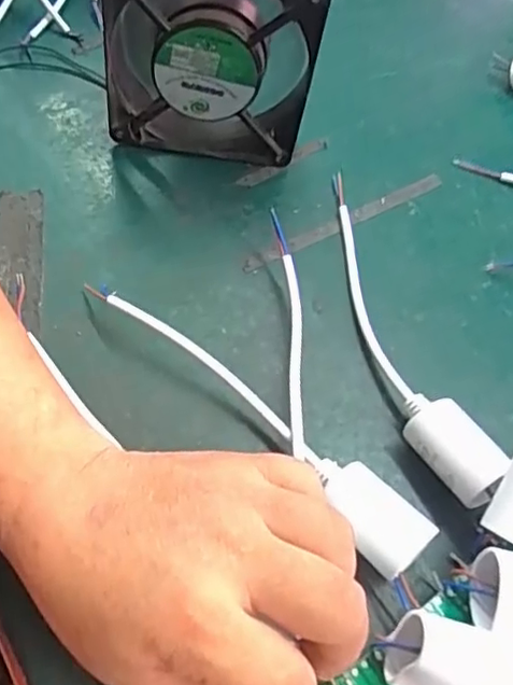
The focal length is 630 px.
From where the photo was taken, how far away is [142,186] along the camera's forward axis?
1.303 ft

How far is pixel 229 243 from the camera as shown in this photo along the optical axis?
1.248 feet

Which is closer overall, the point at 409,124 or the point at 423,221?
the point at 423,221

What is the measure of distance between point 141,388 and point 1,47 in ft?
0.999

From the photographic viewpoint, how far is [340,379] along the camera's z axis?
1.111 feet

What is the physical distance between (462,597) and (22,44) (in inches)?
17.76

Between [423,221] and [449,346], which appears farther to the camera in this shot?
[423,221]

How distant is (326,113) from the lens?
0.436 meters

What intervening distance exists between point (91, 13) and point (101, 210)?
0.214 meters

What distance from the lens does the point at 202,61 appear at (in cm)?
35.4

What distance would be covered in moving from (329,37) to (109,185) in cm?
21.8

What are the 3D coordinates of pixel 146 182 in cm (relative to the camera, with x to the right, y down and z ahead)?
(-7.3, -10.4, 39.9)

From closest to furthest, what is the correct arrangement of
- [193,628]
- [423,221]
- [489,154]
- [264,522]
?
[193,628]
[264,522]
[423,221]
[489,154]

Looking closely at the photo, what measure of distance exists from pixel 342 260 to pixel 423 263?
0.047m

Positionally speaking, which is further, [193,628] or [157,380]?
[157,380]

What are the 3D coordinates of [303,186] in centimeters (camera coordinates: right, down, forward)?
(2.7, -10.0, 40.8)

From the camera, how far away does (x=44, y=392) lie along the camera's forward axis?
24.8 centimetres

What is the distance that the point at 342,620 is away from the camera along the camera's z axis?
0.209 metres

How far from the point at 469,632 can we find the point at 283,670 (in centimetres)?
7.8

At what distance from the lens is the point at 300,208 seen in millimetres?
398

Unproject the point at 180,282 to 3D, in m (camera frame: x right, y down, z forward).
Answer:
(-0.046, -0.035, 0.360)

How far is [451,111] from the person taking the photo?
465mm

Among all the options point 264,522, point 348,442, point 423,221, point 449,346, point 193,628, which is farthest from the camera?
point 423,221
